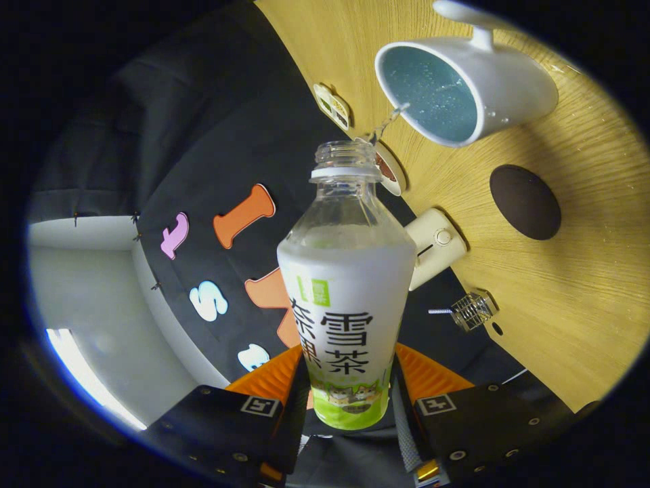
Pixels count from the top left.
- Need depth of point [233, 289] from the camera. I need it in inches.
- 32.1 in.
- Let me know the depth of point [242, 240]. I need it in inches.
- 31.1 in.
- What is the true 3D distance from point [414, 383] to point [240, 269] in inches?
- 31.8 in.
- Compute the depth of point [414, 383] in camera coordinates. I need it in inches.
- 3.1 in.
- Can you tell if point [240, 269] is closer to the camera than point [187, 310]? Reply YES or NO.
- YES.
- What's the camera depth reading for point [242, 331] in inches?
- 32.5 in.
